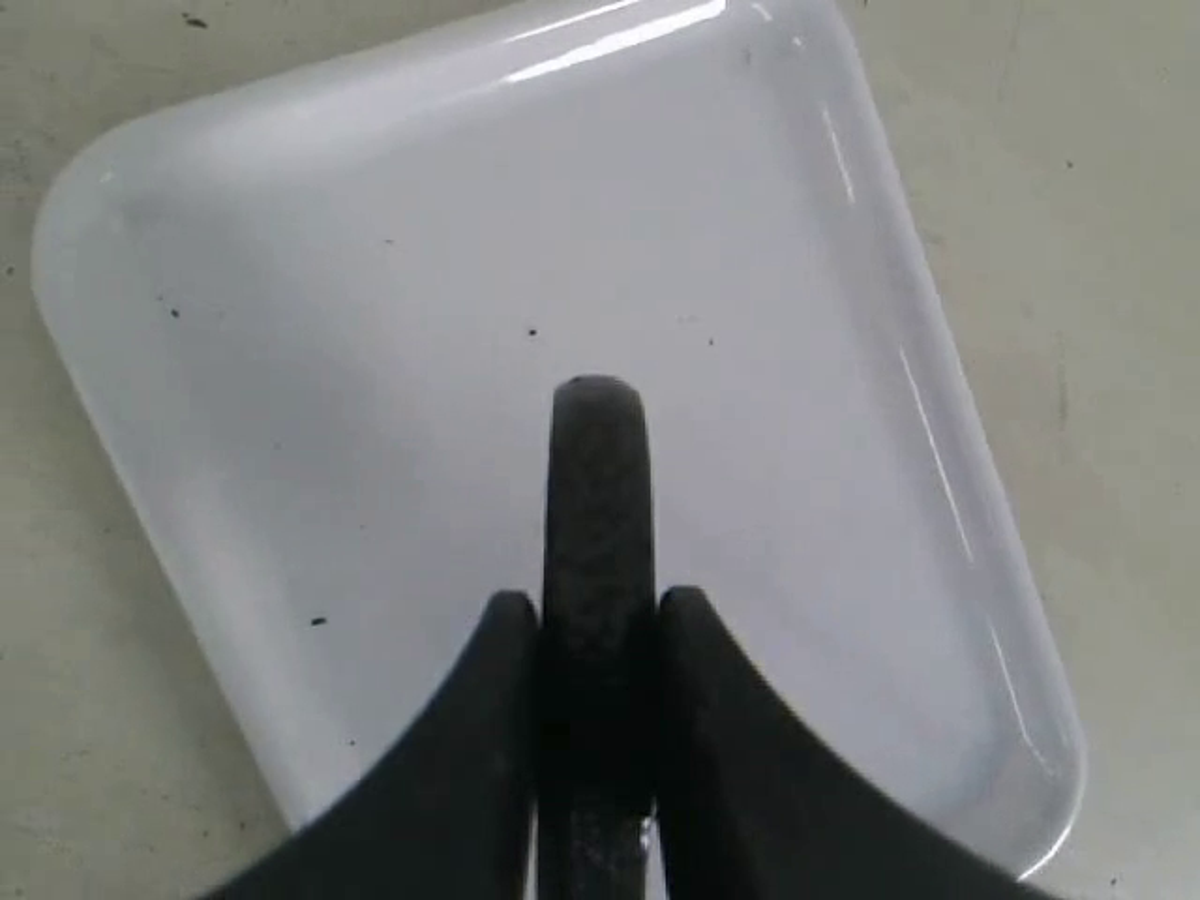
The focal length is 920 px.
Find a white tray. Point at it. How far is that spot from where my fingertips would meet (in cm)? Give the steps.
Where the fingertips would meet: at (592, 656), depth ≈ 12.0 cm
White tray: at (327, 280), depth ≈ 20.6 cm
Ahead = object depth - fingertip depth = 20.6 - 12.0 = 8.6 cm
Right of the fingertips ≈ -5.9 cm
Down from the fingertips ≈ -6.1 cm
Total distance = sqrt(ahead^2 + right^2 + down^2) = sqrt(8.6^2 + (-5.9)^2 + (-6.1)^2) = 12.1 cm
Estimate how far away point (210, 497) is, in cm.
19.8
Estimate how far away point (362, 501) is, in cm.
20.9
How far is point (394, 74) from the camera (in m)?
0.203
